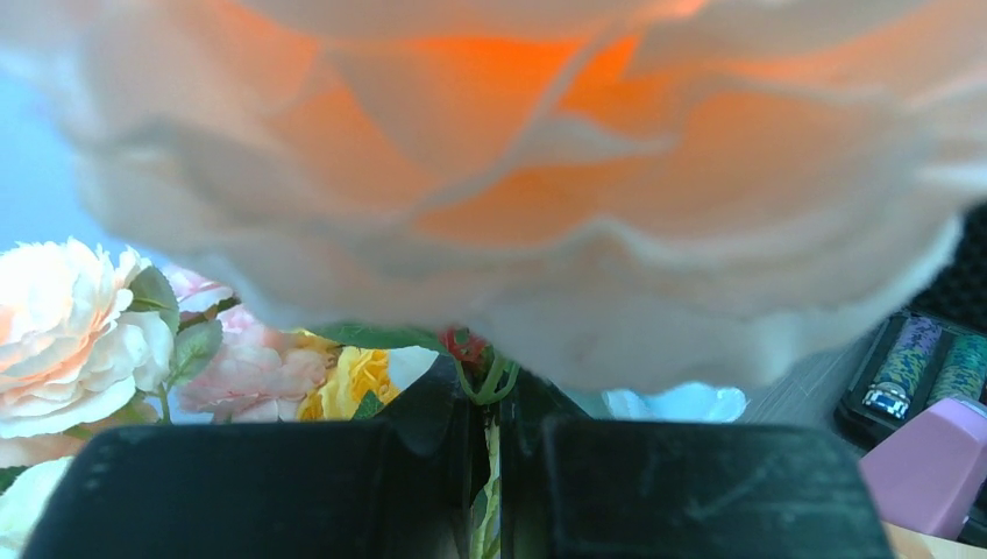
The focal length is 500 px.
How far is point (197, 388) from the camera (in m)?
0.217
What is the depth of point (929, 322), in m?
0.638
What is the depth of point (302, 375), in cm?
22.2
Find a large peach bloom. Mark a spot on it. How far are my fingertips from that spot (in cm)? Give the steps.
Where the fingertips would meet: at (482, 343), depth ≈ 14.9 cm
Large peach bloom: at (84, 348), depth ≈ 15.7 cm
Ahead = object depth - fingertip depth = 15.7 - 14.9 = 0.8 cm
Right of the fingertips ≈ -12.6 cm
Down from the fingertips ≈ 0.3 cm
Straight-line distance = √(ahead² + right² + down²) = √(0.8² + (-12.6)² + 0.3²) = 12.6 cm
